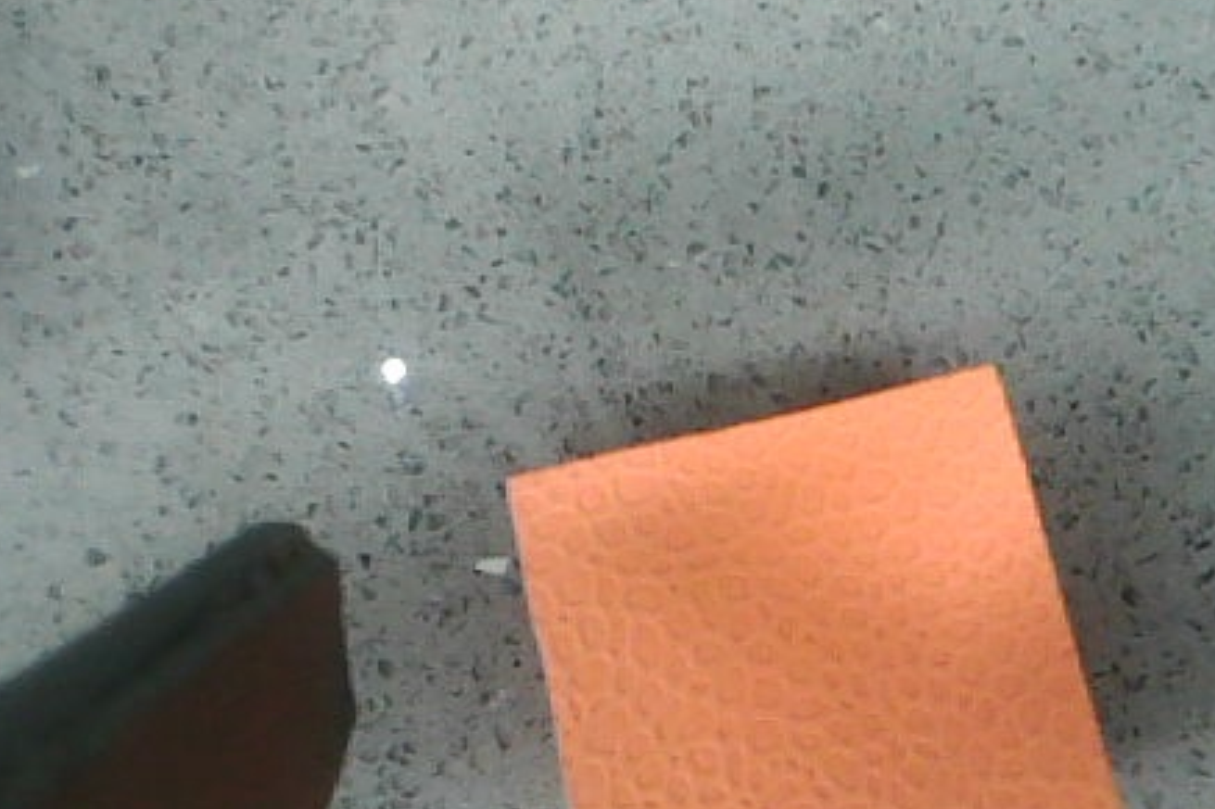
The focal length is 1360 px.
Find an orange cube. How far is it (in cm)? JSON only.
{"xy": [835, 746], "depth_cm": 14.9}
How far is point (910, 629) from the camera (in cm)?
15.3
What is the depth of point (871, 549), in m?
0.156
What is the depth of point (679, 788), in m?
0.147
